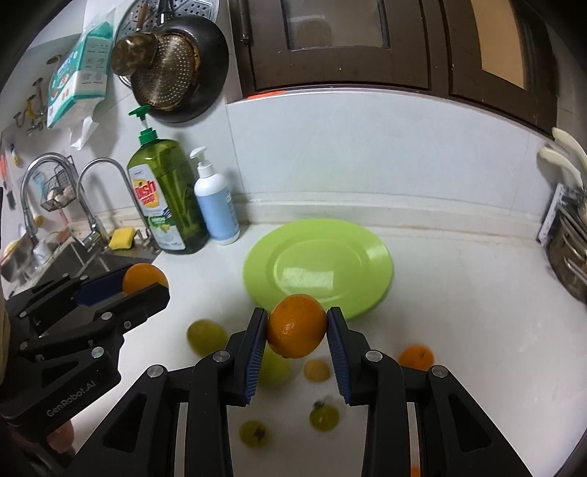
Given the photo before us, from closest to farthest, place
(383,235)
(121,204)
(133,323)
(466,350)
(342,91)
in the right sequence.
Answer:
1. (133,323)
2. (466,350)
3. (342,91)
4. (383,235)
5. (121,204)

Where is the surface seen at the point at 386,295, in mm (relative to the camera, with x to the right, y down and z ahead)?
(126, 59, 294)

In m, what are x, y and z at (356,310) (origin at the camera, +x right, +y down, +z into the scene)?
(0.073, 0.070, 0.263)

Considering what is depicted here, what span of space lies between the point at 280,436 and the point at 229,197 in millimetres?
365

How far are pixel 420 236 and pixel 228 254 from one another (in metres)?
0.36

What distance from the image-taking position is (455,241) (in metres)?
0.36

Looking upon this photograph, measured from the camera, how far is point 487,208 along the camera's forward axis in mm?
340

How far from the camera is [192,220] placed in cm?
38.8

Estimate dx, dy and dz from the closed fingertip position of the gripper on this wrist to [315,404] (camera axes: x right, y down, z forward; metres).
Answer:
(0.017, 0.109, 0.052)

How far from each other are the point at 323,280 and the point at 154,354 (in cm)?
27.1

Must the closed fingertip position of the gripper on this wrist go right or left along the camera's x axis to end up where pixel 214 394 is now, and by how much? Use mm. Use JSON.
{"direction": "left", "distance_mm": 26}

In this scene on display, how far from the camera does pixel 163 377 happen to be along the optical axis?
61 mm

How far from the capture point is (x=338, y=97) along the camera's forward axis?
29.3 centimetres

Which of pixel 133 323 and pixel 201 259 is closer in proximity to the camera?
pixel 133 323

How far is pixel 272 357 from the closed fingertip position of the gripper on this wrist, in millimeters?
99

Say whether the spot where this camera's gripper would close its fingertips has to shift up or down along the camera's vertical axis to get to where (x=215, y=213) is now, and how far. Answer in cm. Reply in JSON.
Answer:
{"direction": "up", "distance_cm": 10.5}

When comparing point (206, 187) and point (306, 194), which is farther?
point (306, 194)

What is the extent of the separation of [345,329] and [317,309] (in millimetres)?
22

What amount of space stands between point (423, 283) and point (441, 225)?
163 millimetres

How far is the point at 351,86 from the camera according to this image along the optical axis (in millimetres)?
322

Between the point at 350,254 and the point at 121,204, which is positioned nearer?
the point at 350,254

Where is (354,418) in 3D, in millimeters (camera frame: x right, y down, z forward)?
(59, 167, 178)

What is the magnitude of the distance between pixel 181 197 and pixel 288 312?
0.34 meters

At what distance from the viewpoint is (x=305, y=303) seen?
0.11 meters

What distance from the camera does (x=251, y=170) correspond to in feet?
1.34

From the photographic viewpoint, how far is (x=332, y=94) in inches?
11.50

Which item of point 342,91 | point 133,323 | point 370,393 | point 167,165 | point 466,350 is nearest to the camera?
point 370,393
